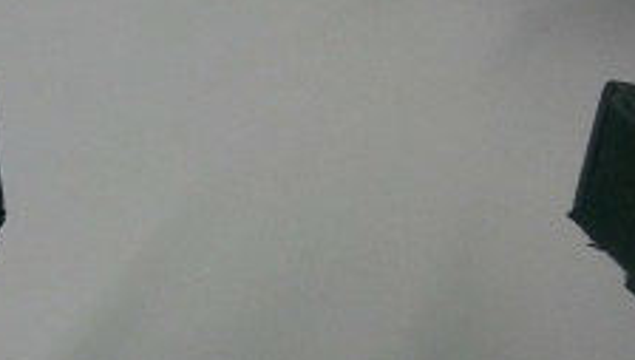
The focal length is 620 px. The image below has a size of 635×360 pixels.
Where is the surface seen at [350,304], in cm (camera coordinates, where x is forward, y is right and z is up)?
(18.5, 0.9, -3.6)

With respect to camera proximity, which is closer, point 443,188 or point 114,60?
point 443,188

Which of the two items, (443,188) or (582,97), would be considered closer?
(443,188)

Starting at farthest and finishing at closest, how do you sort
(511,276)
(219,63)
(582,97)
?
(219,63), (582,97), (511,276)

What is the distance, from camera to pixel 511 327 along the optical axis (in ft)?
0.582

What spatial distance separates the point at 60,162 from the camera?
0.770 ft

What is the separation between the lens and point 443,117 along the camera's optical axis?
0.233 m

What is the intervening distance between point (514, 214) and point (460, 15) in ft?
0.363

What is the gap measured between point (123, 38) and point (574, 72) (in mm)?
200

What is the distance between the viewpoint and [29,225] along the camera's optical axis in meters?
0.214

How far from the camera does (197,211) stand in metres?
0.213

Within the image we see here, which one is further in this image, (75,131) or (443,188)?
(75,131)

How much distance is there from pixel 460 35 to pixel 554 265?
116mm

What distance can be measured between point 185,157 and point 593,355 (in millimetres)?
145

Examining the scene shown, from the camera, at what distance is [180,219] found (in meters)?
0.211

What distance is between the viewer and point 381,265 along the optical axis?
19.3cm

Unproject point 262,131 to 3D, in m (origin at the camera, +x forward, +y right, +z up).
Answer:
(0.237, -0.022, 0.019)

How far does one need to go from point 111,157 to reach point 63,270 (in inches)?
2.07

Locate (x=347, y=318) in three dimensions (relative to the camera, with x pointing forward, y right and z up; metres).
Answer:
(0.182, 0.008, -0.039)

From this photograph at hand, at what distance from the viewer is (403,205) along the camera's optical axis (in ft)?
0.681

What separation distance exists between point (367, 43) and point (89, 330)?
0.532 ft

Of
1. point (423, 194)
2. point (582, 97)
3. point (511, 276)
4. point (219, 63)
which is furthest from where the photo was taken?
point (219, 63)

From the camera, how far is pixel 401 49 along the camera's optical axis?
263 millimetres
